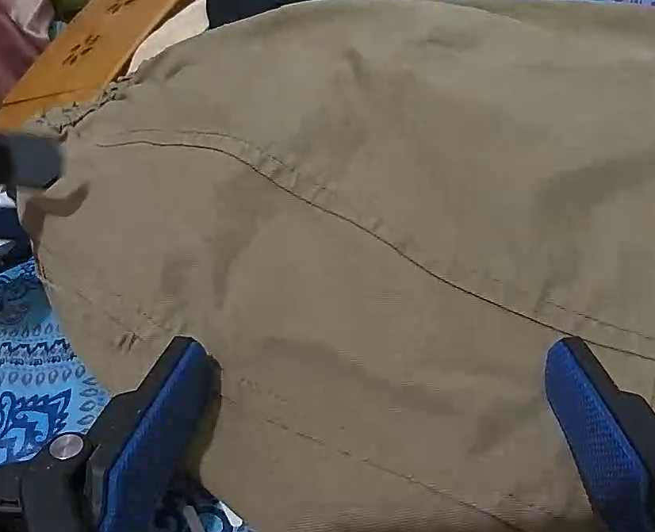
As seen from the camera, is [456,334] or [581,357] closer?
[581,357]

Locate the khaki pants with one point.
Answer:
[429, 211]

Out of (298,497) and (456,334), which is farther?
(456,334)

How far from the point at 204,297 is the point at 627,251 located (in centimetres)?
12.2

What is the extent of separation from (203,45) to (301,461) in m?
0.20

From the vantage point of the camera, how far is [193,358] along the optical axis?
0.357ft

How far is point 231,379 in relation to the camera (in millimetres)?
118

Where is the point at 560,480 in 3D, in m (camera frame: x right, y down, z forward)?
(0.048, 0.047, 0.090)

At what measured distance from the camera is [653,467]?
0.06 meters

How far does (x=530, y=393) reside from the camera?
4.15 inches

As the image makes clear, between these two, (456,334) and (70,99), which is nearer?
(456,334)

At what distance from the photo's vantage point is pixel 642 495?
0.198ft

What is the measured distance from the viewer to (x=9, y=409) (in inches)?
4.75

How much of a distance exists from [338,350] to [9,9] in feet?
6.26

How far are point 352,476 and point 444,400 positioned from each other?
27mm

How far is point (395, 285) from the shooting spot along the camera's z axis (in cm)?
13.1

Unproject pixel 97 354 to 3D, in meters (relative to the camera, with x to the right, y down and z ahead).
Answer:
(-0.066, 0.026, 0.128)

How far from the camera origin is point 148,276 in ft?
0.46
